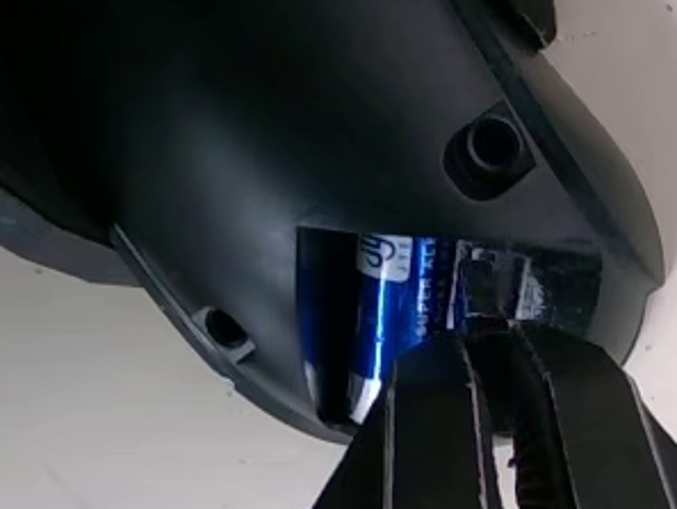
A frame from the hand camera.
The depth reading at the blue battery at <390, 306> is 12.0 centimeters.
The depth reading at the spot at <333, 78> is 10.5 centimeters.
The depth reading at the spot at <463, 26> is 10.5 centimeters.
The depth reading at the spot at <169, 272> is 12.2 centimeters.
